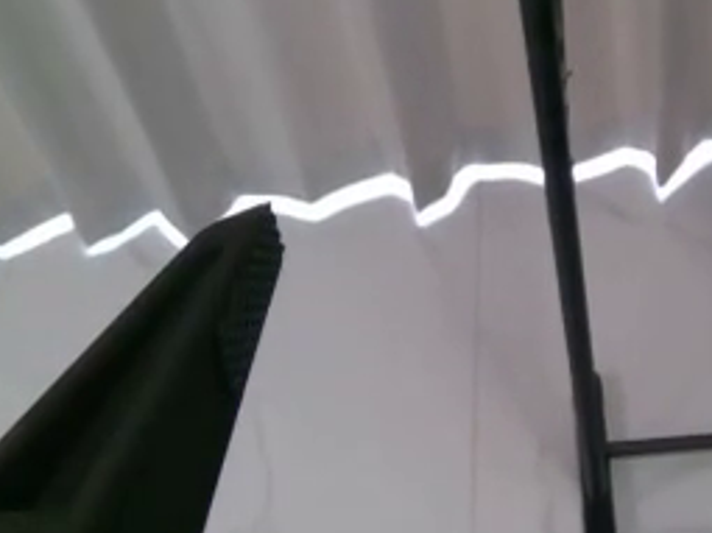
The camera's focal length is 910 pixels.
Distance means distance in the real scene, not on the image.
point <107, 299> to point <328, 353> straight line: 41 centimeters
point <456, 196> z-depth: 159 centimeters
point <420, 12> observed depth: 139 centimeters
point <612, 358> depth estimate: 124 centimeters
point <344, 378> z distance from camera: 135 centimeters
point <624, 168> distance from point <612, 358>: 44 centimeters
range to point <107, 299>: 159 centimeters
